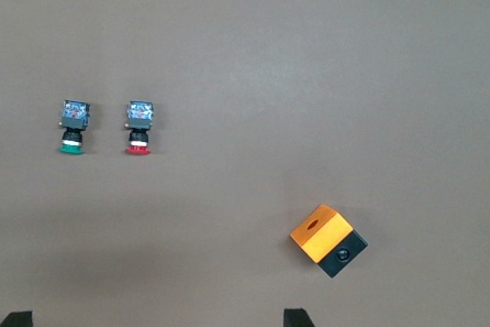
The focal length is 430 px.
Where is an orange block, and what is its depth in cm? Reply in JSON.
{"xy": [322, 231], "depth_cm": 59.3}
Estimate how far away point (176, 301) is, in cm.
68.6
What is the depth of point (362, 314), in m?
0.681
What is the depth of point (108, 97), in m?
0.660
